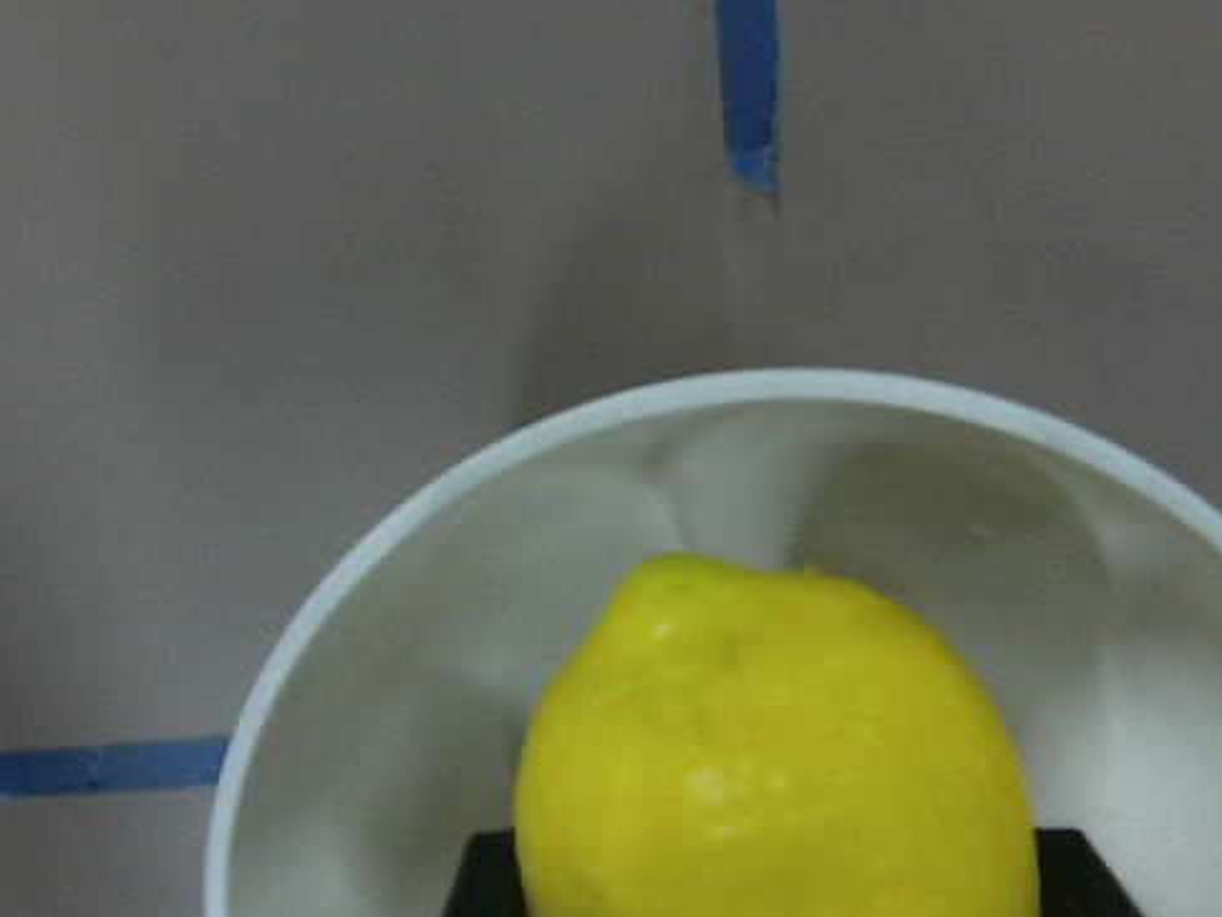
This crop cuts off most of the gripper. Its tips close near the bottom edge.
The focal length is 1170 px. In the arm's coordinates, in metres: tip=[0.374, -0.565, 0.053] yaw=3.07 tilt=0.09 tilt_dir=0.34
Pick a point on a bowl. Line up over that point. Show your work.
Bowl: pixel (1190, 714)
Spot straight below the gripper: (774, 885)
Error right in the picture ≈ 0.061 m
Error up in the picture ≈ 0.017 m
Picture right, in the arm's axes = (cos(yaw), sin(yaw)) = (cos(3.07), sin(3.07)) = (-0.997, 0.072)
Picture up, in the arm's axes = (-sin(yaw), cos(yaw)) = (-0.072, -0.997)
Move = error right * picture right + error up * picture up = 0.061 * (-0.997, 0.072) + 0.017 * (-0.072, -0.997) = (-0.062, -0.013) m
Target = tip + move = (0.374, -0.565) + (-0.062, -0.013) = (0.312, -0.578) m
Distance to move = sqrt((-0.062)^2 + (-0.013)^2) = 0.063 m
Already lined up (within 0.02 m)? 0.063 >= 0.02, so no
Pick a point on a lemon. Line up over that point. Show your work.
Lemon: pixel (774, 842)
Spot straight below the gripper: (774, 885)
Error right in the picture ≈ 0.001 m
Error up in the picture ≈ 0.017 m
Picture right, in the arm's axes = (cos(yaw), sin(yaw)) = (cos(3.07), sin(3.07)) = (-0.997, 0.072)
Picture up, in the arm's axes = (-sin(yaw), cos(yaw)) = (-0.072, -0.997)
Move = error right * picture right + error up * picture up = 0.001 * (-0.997, 0.072) + 0.017 * (-0.072, -0.997) = (-0.002, -0.017) m
Target = tip + move = (0.374, -0.565) + (-0.002, -0.017) = (0.372, -0.582) m
Distance to move = sqrt((-0.002)^2 + (-0.017)^2) = 0.017 m
Already lined up (within 0.02 m)? 0.017 < 0.02, so yes
